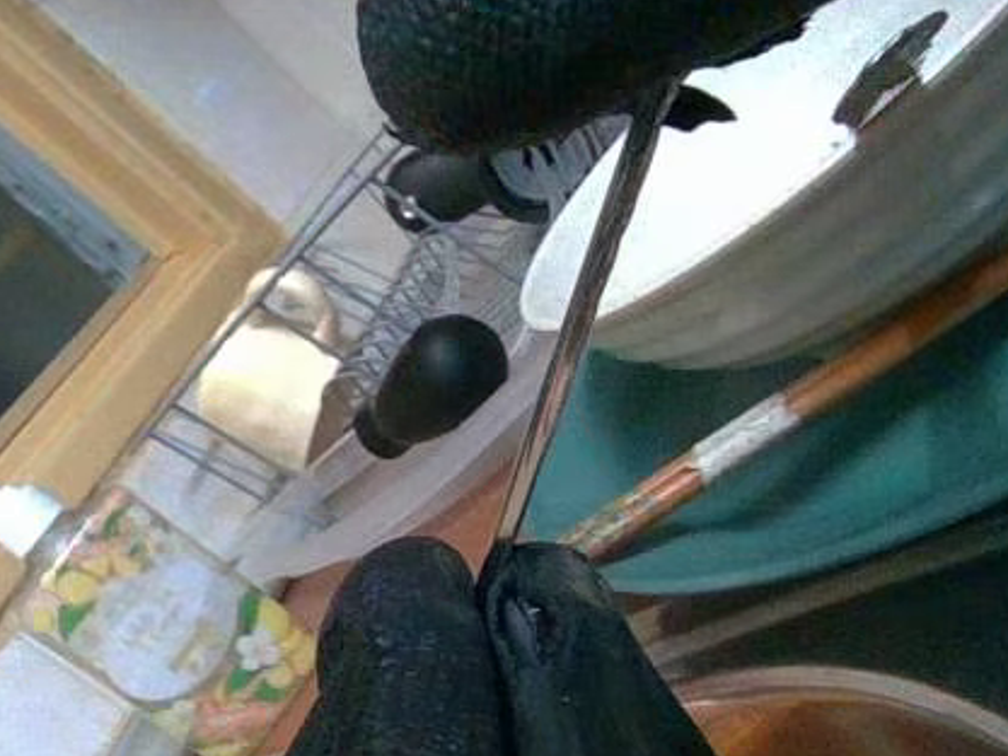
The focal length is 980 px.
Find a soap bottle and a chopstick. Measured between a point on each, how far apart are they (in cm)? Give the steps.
Soap bottle: pixel (126, 597), depth ~ 41.6 cm
Chopstick: pixel (939, 310), depth ~ 20.4 cm
Difference across the image ~ 24.0 cm
Depth difference = 41.6 - 20.4 = 21.2 cm
Distance = sqrt(difference across the image**2 + depth difference**2) = sqrt(24.0**2 + 21.2**2) = 32.0 cm
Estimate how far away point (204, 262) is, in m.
0.72
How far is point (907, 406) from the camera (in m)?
0.21
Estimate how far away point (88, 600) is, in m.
0.41
